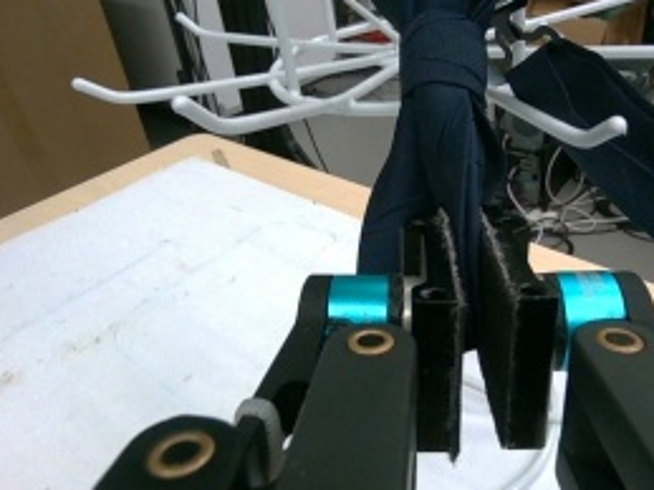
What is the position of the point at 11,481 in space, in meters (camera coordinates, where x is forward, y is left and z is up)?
(0.322, 0.167, -0.127)

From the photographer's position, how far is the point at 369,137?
2286 mm

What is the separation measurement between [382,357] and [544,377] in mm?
30

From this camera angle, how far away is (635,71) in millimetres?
1489

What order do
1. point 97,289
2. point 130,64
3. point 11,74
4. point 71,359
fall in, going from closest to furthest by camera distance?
point 71,359
point 97,289
point 11,74
point 130,64

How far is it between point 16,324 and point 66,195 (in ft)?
0.761

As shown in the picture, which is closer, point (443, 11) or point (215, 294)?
point (443, 11)

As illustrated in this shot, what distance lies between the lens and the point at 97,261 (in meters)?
0.489

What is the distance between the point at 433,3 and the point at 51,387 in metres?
0.357

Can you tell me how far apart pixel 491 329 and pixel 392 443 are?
0.041m

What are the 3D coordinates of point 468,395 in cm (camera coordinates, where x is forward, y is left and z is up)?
(31.1, -8.2, -8.7)

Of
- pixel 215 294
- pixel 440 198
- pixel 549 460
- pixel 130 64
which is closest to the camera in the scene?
pixel 440 198

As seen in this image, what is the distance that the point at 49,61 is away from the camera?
6.066ft

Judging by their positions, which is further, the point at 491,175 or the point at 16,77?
the point at 16,77

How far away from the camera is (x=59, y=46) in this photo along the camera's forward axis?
1852 mm

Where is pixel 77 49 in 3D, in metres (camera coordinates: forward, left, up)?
(1.891, 0.801, 0.637)

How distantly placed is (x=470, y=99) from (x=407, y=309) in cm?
4.3

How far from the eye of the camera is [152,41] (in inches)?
88.65

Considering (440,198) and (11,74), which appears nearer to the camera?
(440,198)

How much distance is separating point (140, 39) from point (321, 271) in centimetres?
216.2

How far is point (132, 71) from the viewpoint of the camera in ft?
7.961

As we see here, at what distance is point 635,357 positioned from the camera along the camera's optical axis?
0.063 metres

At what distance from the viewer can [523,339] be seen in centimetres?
7.9
